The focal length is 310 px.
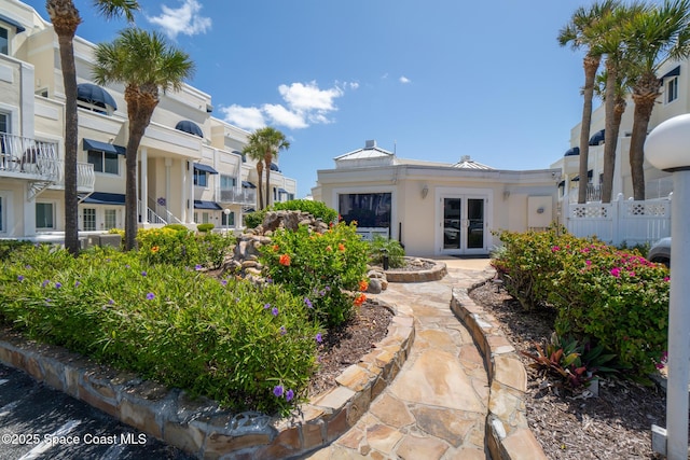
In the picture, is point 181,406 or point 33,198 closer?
point 181,406

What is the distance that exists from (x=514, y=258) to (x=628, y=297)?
208cm

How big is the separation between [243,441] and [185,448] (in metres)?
0.48

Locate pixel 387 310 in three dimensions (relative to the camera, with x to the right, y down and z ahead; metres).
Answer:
(0.63, 1.19, 4.57)

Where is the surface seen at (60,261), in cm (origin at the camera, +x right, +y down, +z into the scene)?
(-416, 46, 456)

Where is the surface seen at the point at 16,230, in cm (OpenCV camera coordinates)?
(-1273, 0, 1207)

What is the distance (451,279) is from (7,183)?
16.1 meters

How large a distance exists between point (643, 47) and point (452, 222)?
763 centimetres

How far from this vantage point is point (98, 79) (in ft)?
38.3

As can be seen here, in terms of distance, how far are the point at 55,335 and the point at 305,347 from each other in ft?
9.16

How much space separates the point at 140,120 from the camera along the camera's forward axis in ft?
35.9

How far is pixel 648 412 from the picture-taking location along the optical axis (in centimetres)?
234

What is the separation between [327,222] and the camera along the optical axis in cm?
934

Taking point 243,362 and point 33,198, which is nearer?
point 243,362

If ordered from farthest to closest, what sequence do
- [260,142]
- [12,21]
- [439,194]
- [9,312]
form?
[260,142] > [12,21] > [439,194] > [9,312]

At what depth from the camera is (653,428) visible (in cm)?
188

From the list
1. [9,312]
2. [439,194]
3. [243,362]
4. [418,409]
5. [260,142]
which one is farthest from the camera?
[260,142]

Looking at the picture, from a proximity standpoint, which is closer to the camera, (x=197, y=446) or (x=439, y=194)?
(x=197, y=446)

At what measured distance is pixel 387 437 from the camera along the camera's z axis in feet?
7.66

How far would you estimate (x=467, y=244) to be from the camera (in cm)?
1159

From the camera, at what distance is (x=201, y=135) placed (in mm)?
24578

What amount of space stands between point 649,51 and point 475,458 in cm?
1318

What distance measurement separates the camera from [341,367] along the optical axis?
2.91 meters
